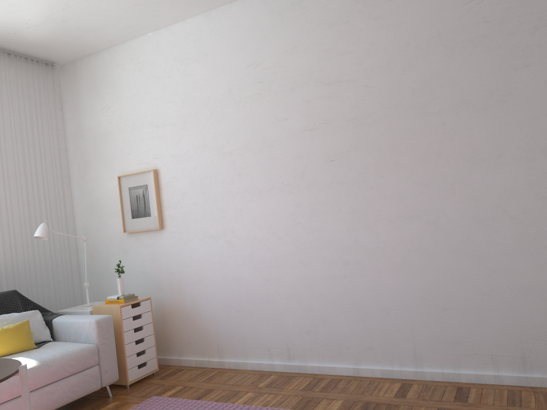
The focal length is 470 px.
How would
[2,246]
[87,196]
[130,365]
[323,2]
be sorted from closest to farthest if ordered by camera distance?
[323,2]
[130,365]
[2,246]
[87,196]

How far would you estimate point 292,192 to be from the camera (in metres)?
3.55

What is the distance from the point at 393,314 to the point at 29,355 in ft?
7.99

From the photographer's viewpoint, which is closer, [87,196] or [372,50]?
[372,50]

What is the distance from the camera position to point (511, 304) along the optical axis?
290cm

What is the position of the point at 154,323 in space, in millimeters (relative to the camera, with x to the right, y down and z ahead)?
(-1069, 985, 4242)

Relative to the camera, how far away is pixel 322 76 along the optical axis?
341 centimetres

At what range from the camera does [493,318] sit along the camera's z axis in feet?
9.66

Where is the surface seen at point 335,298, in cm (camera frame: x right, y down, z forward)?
(45, 61, 343)

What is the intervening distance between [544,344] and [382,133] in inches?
64.6

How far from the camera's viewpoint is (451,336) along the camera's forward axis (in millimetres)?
3068

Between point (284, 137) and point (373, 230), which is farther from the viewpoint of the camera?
point (284, 137)

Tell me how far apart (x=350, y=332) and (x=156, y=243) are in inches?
73.6

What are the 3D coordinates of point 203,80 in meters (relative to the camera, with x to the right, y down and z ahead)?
(-0.58, -1.09, 3.89)

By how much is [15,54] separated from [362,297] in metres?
3.65

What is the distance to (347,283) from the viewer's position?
11.1ft

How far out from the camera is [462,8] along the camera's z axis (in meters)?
2.96

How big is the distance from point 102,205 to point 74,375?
176 cm

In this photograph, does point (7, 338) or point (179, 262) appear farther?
point (179, 262)

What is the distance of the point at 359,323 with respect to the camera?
11.0 ft

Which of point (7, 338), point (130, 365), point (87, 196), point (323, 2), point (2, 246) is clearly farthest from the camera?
point (87, 196)

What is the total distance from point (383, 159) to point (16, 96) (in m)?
3.22

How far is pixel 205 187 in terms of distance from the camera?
12.9ft
